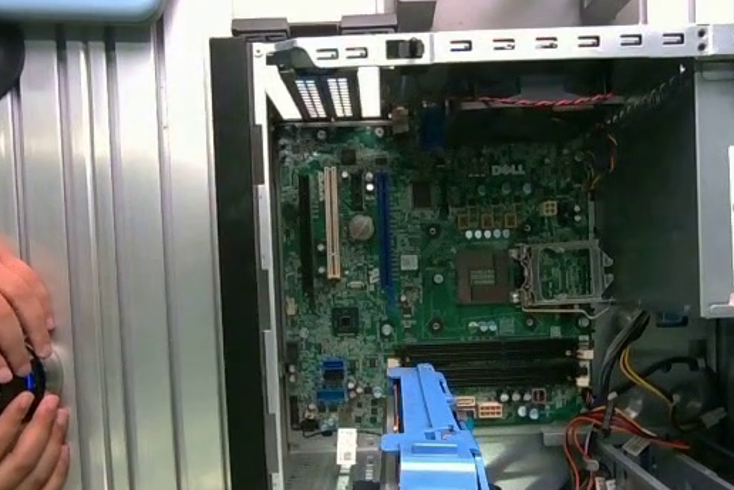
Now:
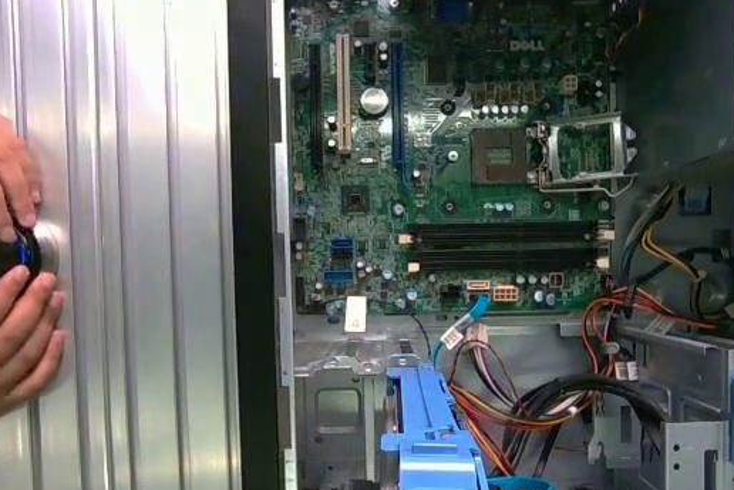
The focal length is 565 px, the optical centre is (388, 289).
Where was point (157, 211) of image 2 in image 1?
[156, 330]
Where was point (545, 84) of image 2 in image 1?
[526, 207]
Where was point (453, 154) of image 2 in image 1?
[438, 276]
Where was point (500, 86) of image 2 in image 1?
[482, 209]
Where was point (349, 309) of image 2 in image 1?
[340, 442]
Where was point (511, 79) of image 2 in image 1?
[493, 202]
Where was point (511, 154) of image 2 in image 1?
[494, 275]
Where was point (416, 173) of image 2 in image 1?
[403, 295]
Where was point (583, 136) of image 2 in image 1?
[564, 255]
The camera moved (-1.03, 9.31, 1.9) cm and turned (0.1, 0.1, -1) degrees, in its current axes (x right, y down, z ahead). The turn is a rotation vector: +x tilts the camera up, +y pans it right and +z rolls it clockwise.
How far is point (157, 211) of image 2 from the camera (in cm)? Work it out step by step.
Match in image 1: (156, 330)
Lens distortion: small
With the camera's turn undone = (156, 330) rotated by (-0.1, -0.1, 1) degrees = (154, 327)
Parallax in y = 327 - 211 = 116 px
Pixels from centre = 327 - 289 = 38 px
Depth = (focal length · move down - pixels from centre · move ahead) / parallax = (565 · 9.31 - 38 · 1.9) / 116 = (5260.15 - 72.2) / 116 = 5187.95 / 116 = 44.7 cm
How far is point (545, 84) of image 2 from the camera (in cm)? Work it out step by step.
Match in image 1: (526, 207)
Lens distortion: small
With the camera's turn undone = (526, 207) rotated by (-0.1, -0.1, 1) degrees = (526, 210)
Parallax in y = 210 - 84 = 126 px
Pixels from centre = 210 - 289 = -79 px
Depth = (focal length · move down - pixels from centre · move ahead) / parallax = (565 · 9.31 - (-79) · 1.9) / 126 = (5260.15 - (-150.1)) / 126 = 5410.25 / 126 = 42.9 cm
